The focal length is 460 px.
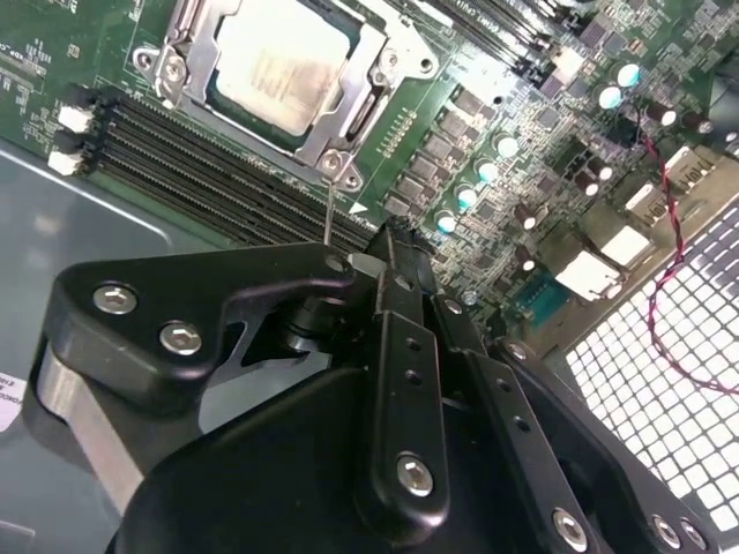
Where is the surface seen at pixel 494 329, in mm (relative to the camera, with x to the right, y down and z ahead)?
(65, 28, 234)

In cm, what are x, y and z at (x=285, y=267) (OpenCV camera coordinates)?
(-1.8, -0.2, 10.0)

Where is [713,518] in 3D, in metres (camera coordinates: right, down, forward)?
(0.096, 0.068, 0.126)

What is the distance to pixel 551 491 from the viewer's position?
7.0 centimetres

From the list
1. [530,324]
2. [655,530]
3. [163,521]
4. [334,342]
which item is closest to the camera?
[163,521]

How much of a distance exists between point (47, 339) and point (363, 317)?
0.07 meters

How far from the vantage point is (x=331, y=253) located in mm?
115

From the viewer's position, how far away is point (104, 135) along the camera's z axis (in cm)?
18.7

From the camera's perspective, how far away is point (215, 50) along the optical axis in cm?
16.8

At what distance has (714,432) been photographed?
0.14 metres

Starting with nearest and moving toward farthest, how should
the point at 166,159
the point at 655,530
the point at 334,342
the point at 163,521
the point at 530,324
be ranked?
the point at 163,521 < the point at 655,530 < the point at 334,342 < the point at 166,159 < the point at 530,324

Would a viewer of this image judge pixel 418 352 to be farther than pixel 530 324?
No

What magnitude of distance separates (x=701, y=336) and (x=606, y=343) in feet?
0.12

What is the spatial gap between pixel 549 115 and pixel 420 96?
5.2cm

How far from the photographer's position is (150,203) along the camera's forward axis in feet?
0.68

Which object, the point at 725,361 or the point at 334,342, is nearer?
the point at 334,342

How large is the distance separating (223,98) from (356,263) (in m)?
0.10

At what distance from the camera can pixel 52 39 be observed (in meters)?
0.17

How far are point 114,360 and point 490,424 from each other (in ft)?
0.20

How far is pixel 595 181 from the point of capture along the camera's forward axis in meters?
0.19

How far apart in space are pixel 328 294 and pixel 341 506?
2.06 inches

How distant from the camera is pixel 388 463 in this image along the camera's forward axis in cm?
6.2

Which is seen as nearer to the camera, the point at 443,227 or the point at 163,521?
the point at 163,521
